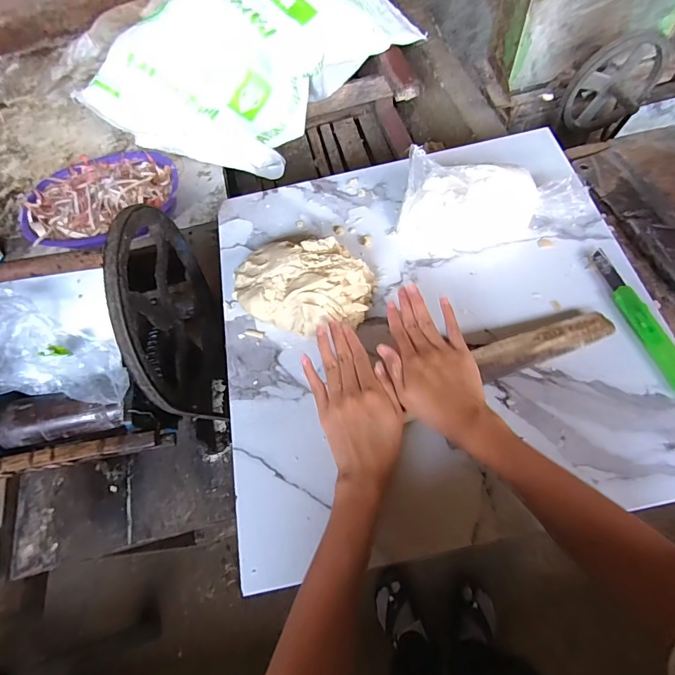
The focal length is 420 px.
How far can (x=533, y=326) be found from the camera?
1.520 ft

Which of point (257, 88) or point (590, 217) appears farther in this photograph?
point (257, 88)

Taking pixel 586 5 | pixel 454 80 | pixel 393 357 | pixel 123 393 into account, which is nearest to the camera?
pixel 393 357

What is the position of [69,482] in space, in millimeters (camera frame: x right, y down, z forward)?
(-429, 232, 697)

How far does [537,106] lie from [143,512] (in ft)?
3.515

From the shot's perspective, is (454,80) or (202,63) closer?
(202,63)

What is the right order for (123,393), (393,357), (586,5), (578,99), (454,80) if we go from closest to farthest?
(393,357)
(123,393)
(586,5)
(578,99)
(454,80)

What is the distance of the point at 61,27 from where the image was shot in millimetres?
1181

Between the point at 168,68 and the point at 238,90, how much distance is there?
13.9 centimetres

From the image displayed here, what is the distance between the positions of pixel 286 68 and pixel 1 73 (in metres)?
0.874

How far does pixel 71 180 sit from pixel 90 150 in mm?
194

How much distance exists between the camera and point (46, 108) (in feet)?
3.516

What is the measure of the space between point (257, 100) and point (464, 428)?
840 millimetres

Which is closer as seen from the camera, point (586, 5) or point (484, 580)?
point (586, 5)

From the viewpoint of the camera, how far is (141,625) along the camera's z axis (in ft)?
3.643

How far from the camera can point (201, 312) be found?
2.087ft

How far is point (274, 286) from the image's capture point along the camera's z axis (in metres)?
0.474

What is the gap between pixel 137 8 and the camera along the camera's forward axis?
1125 millimetres

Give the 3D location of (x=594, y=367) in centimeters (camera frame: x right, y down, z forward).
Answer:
(28.9, 3.3, 45.8)

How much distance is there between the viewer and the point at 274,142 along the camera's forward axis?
875mm

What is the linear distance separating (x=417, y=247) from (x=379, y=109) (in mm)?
742

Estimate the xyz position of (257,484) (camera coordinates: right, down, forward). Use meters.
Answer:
(-0.082, 0.152, 0.443)

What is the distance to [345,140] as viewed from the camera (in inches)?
45.59
